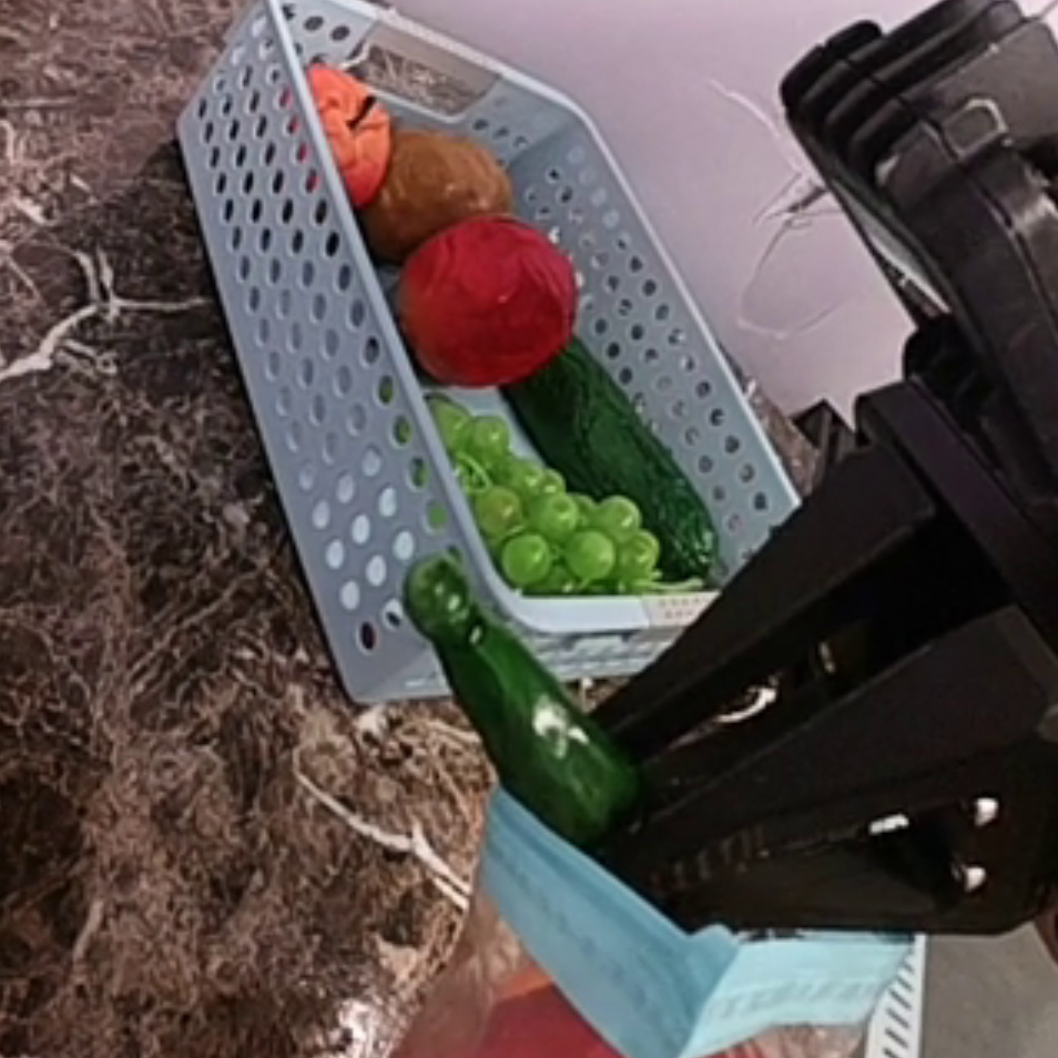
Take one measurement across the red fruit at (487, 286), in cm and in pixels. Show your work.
Real size ≈ 6.7 cm
Opposite edges: (487, 217), (487, 384)
Size in the image = 384 - 217 = 167 px
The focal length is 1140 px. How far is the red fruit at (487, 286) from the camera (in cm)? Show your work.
Depth = focal length · real size / size in the image = 1140 · 6.7 / 167 = 45.7 cm
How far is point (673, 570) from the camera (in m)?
0.48
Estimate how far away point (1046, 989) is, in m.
0.60
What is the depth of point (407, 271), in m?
0.45
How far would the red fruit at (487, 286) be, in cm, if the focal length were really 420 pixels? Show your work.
Depth = focal length · real size / size in the image = 420 · 6.7 / 167 = 16.9 cm
